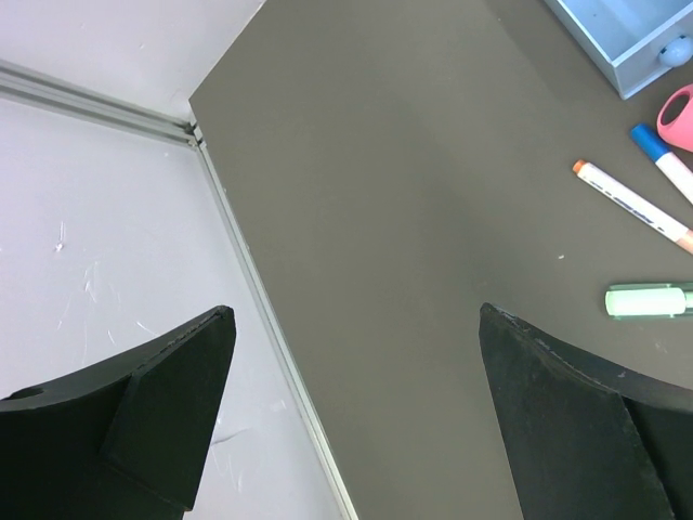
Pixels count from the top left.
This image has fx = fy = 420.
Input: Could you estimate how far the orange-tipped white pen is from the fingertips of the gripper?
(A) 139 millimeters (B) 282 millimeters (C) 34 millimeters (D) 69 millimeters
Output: B
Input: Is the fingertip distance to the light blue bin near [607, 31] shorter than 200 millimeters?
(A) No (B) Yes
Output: A
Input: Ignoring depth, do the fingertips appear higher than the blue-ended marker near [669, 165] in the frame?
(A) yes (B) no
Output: B
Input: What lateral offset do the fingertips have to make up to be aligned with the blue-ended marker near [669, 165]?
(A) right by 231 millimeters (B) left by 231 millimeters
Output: A
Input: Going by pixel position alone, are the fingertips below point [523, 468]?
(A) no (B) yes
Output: A
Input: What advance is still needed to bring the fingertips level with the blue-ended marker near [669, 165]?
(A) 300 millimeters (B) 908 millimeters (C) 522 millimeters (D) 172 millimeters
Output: D
